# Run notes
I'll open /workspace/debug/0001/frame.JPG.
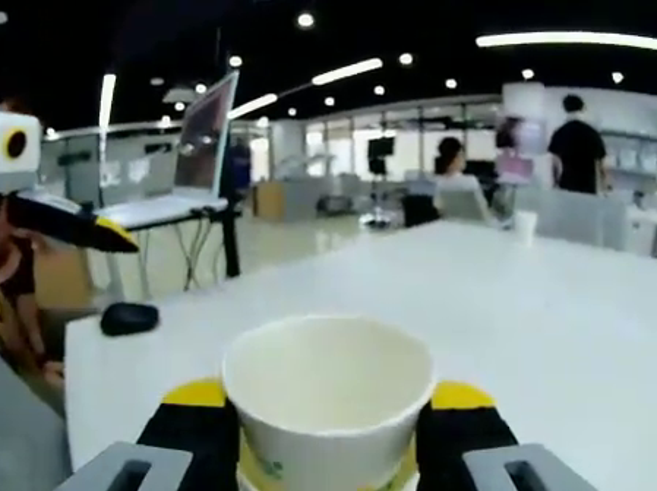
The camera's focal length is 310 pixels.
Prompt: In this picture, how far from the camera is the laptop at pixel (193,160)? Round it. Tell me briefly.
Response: About 2 ft from the camera.

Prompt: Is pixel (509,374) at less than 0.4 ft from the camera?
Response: No.

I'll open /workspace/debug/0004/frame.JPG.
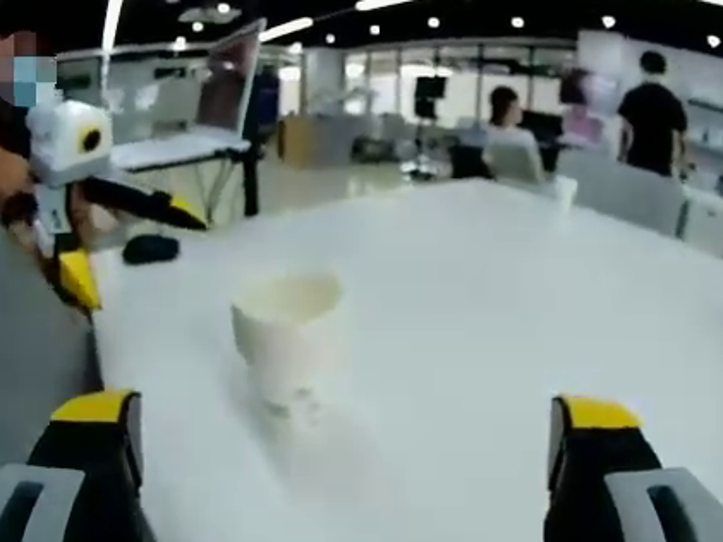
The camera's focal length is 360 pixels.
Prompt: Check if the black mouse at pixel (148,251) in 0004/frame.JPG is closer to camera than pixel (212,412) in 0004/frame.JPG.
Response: No.

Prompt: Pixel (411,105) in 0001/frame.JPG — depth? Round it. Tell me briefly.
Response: Roughly 21 ft.

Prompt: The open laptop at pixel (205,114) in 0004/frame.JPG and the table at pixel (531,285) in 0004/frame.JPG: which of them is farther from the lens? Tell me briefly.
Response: Looks like the open laptop.

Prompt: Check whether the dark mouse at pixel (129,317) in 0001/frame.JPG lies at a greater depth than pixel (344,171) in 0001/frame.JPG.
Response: No.

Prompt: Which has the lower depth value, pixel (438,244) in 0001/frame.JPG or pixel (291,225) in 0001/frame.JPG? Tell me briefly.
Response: The closer one is pixel (438,244) in 0001/frame.JPG.

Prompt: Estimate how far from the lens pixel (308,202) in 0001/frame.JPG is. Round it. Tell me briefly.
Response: Pixel (308,202) in 0001/frame.JPG sits about 21 ft away.

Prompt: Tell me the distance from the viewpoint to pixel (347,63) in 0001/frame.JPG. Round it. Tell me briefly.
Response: 16 ft from the camera.

